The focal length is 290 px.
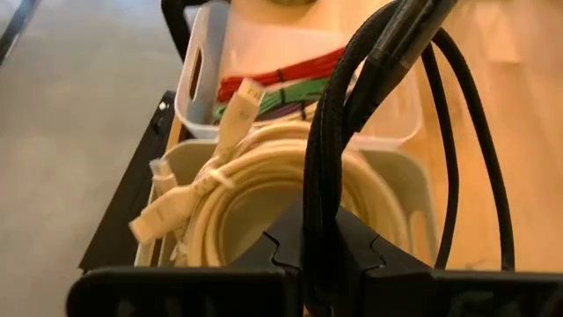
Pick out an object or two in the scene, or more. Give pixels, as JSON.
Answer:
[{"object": "coiled black cable", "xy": [327, 132]}]

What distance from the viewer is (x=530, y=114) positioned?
333mm

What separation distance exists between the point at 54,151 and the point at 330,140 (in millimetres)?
1482

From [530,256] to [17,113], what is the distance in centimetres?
175.2

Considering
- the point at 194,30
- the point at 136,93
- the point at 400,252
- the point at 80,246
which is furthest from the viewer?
the point at 136,93

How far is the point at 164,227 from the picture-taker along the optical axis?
174mm

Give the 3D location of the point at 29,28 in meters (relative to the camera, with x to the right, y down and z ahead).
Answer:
(-1.312, -0.684, 1.455)

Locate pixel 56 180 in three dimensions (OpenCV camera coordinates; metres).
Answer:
(-0.916, 0.078, 1.134)

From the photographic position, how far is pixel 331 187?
8.0 cm

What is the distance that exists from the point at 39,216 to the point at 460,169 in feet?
4.52

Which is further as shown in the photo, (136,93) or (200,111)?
(136,93)

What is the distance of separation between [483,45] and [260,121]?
1.058ft

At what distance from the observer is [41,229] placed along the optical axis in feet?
3.47

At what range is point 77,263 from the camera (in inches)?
39.91

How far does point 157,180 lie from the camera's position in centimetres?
17.8

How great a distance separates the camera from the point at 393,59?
7.1cm

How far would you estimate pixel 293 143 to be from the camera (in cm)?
18.9

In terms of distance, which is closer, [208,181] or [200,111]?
[208,181]
